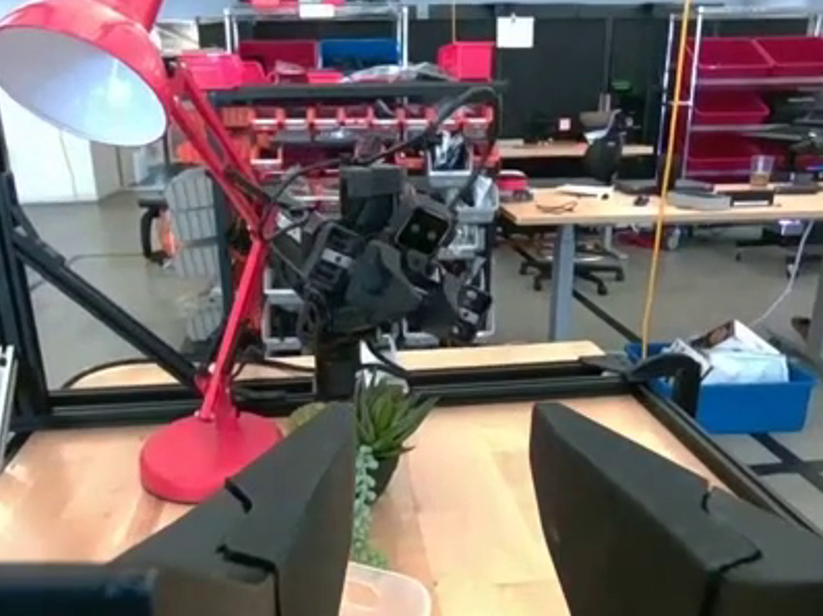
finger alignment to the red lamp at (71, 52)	Left by 211 mm and up by 64 mm.
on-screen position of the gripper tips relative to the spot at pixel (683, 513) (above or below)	Above.
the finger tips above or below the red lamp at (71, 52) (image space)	Below.
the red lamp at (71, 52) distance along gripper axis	374 mm.
